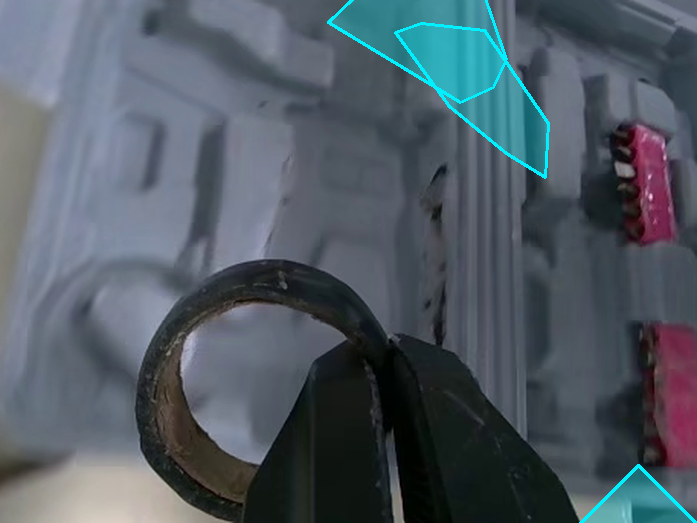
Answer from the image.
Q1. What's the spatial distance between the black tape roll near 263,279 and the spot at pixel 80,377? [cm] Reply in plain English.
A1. 7.3 cm

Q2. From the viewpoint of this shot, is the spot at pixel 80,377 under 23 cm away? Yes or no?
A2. Yes

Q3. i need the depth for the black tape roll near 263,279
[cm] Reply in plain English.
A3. I'd say 8.3 cm.

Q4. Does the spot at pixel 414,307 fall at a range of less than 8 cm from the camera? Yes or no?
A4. No

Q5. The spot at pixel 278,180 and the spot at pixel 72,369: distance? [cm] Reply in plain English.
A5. Somewhere around 7.4 cm.

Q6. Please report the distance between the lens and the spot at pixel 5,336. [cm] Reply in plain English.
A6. That's 12.7 cm.

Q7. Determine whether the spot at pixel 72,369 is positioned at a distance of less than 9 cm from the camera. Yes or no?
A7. No

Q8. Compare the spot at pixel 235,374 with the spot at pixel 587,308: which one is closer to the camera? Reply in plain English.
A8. The spot at pixel 235,374, it seems.

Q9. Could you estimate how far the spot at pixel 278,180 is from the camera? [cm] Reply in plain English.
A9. Looks like 17.0 cm.

